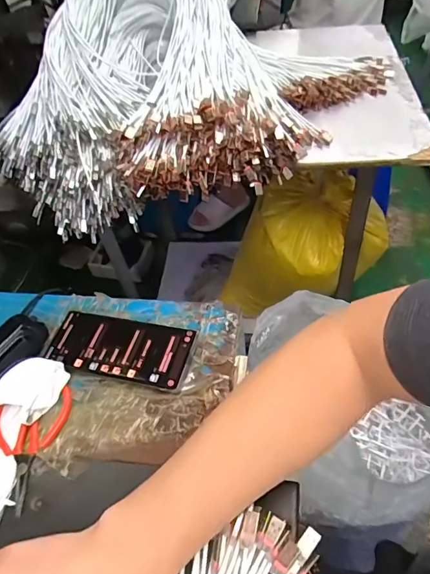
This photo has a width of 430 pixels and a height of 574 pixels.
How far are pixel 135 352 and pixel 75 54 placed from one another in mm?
565

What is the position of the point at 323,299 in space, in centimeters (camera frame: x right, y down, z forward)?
(19.9, 2.4, 76.1)

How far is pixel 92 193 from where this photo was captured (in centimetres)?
70.5

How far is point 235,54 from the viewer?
29.03 inches

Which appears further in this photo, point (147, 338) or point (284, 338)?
point (284, 338)

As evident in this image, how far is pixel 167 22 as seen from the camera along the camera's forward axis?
870mm

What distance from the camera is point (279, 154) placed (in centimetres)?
68.6

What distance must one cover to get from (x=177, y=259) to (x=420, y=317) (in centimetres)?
128.9

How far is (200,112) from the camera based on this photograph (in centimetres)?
62.5

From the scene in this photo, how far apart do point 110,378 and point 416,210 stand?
1733 mm

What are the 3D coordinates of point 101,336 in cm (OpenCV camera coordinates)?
(-12.8, 5.5, 48.2)

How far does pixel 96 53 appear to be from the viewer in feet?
2.459

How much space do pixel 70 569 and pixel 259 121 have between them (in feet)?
1.984

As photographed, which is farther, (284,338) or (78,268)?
(78,268)

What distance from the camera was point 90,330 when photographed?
489 mm

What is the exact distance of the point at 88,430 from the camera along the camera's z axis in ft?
1.380

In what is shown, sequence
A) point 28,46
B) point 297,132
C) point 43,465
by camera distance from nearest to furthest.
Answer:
1. point 43,465
2. point 297,132
3. point 28,46

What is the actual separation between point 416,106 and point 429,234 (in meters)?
1.011

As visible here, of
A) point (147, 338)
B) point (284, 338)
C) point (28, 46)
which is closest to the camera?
point (147, 338)

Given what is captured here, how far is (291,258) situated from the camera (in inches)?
38.61

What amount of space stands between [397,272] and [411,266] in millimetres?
60

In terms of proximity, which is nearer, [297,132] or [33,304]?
[33,304]

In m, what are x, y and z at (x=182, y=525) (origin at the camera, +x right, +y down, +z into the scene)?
(-0.023, 0.173, 0.308)
